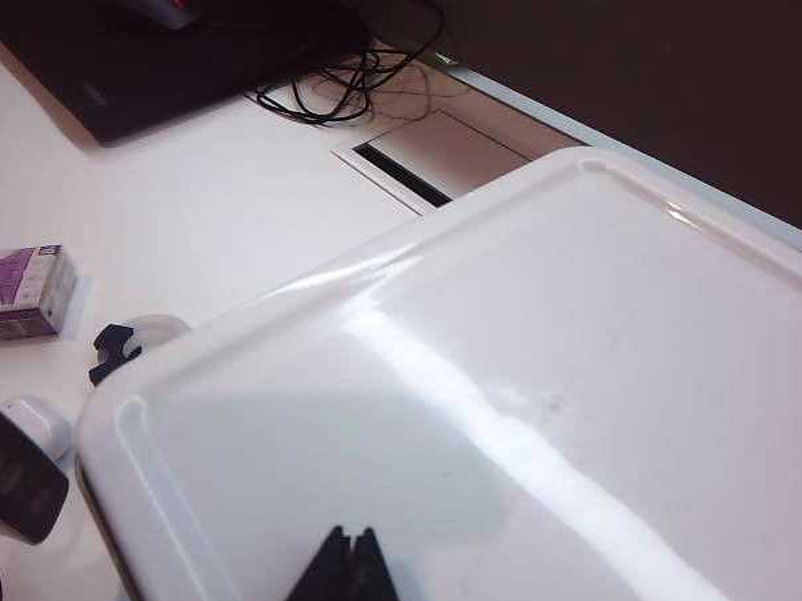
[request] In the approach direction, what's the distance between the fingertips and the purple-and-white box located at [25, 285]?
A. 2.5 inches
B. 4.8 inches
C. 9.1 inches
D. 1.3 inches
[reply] C
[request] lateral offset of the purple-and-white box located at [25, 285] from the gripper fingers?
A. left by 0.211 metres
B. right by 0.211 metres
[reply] A
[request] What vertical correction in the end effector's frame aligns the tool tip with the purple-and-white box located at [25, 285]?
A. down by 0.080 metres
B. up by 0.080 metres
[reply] A
